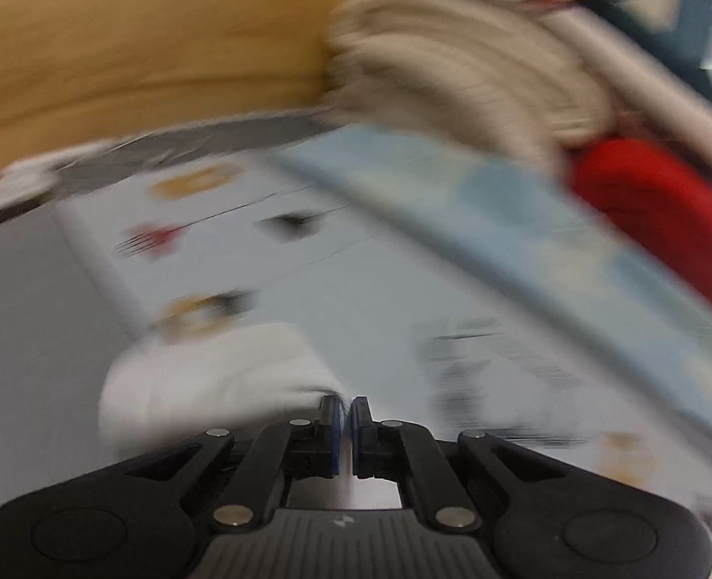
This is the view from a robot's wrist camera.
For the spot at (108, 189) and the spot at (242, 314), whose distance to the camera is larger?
spot at (108, 189)

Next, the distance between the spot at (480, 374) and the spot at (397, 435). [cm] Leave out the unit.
24.1

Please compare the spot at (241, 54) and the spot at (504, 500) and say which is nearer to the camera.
spot at (504, 500)

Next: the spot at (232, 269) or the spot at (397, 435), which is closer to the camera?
spot at (397, 435)

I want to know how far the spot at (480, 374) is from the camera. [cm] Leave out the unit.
31.9

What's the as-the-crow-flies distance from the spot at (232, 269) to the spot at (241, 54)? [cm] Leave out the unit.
52.3

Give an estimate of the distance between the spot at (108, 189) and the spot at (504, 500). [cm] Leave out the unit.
54.0

